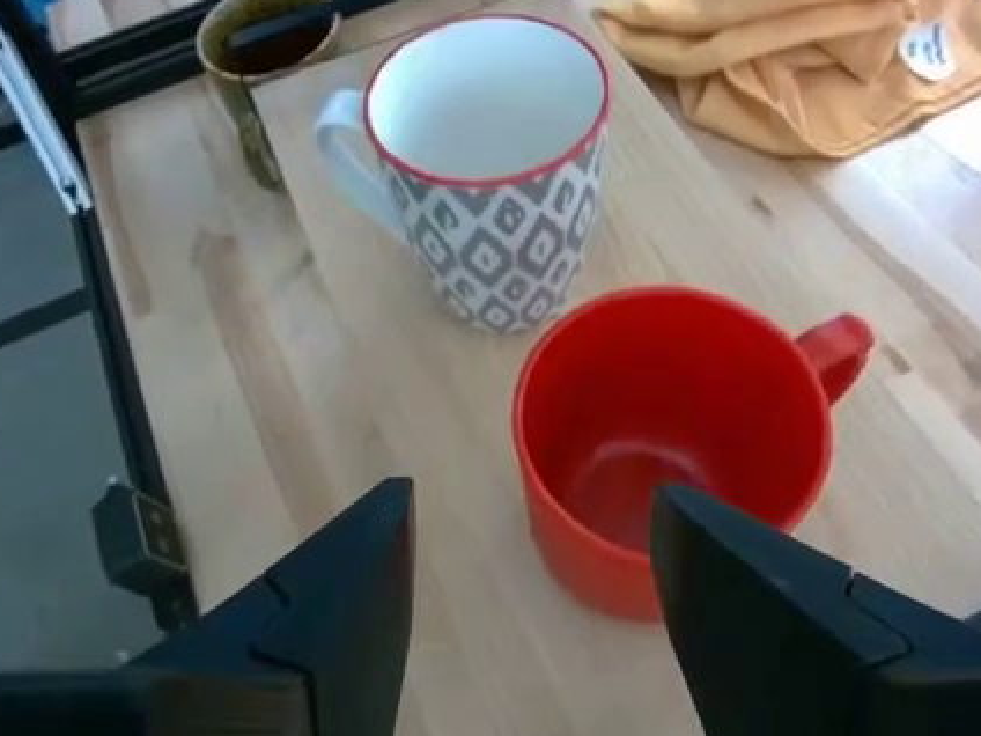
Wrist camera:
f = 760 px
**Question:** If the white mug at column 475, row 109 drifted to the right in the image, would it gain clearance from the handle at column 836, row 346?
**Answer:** No

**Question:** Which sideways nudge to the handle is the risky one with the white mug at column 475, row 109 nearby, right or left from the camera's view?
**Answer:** Left

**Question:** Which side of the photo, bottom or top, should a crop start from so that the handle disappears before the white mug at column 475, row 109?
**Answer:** Bottom

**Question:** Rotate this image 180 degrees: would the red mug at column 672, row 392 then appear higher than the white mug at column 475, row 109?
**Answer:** Yes

